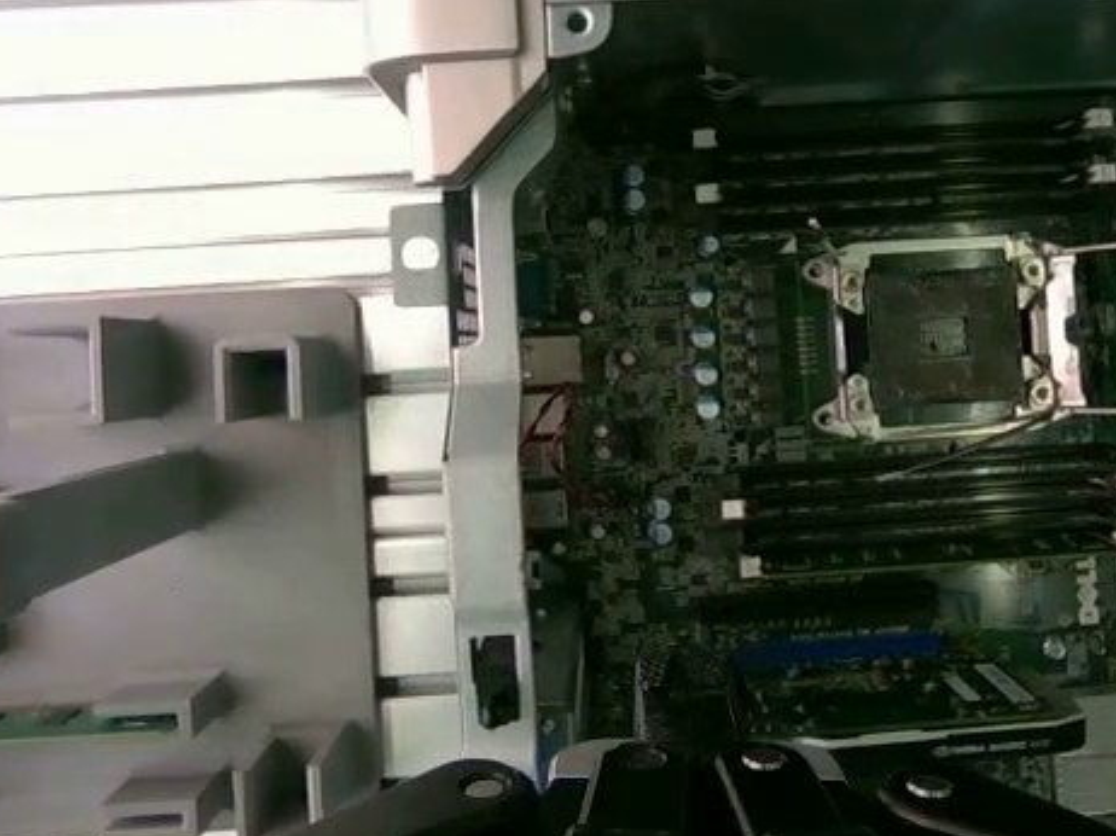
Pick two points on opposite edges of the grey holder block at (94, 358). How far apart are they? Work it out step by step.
Actual span ≈ 3.6 cm
Edge pixels: (94, 320), (94, 424)
Apparent span = 424 − 320 = 104 px
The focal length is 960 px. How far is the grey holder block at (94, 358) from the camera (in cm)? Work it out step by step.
Depth = focal length × actual span ÷ apparent span = 960 × 3.6 ÷ 104 = 33.2 cm
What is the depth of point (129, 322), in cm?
35.3
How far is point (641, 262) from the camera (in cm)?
36.2
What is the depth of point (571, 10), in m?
0.217
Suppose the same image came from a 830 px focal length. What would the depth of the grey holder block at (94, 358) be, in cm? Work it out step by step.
Depth = focal length × actual span ÷ apparent span = 830 × 3.6 ÷ 104 = 28.7 cm
